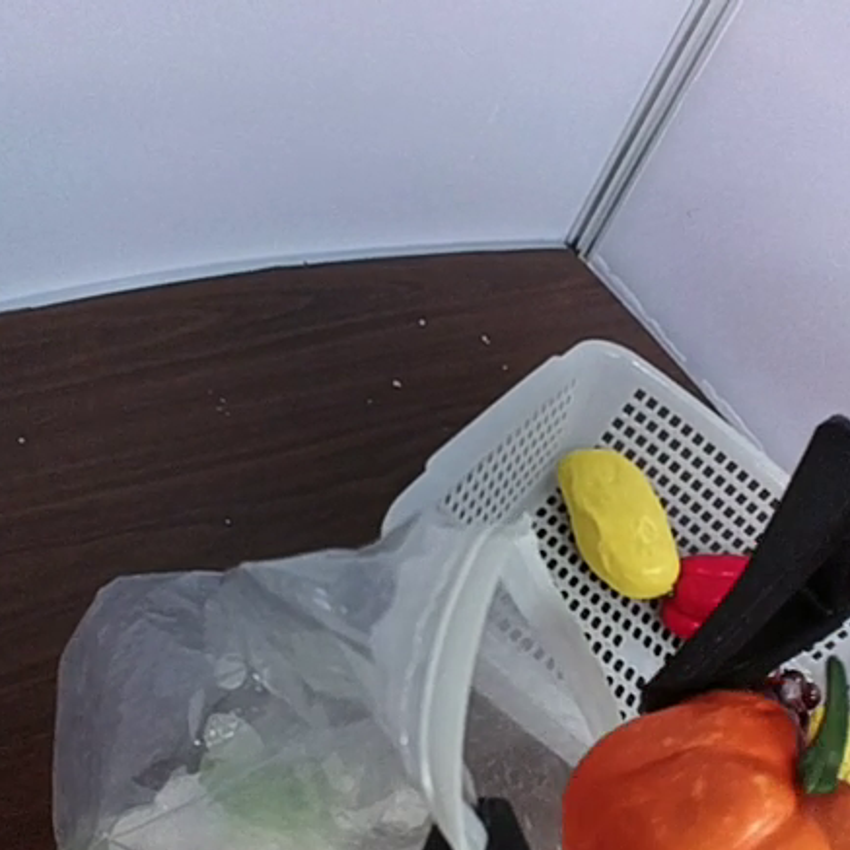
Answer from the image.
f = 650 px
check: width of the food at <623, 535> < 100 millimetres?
yes
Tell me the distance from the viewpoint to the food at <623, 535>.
408 millimetres
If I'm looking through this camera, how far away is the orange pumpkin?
94 millimetres
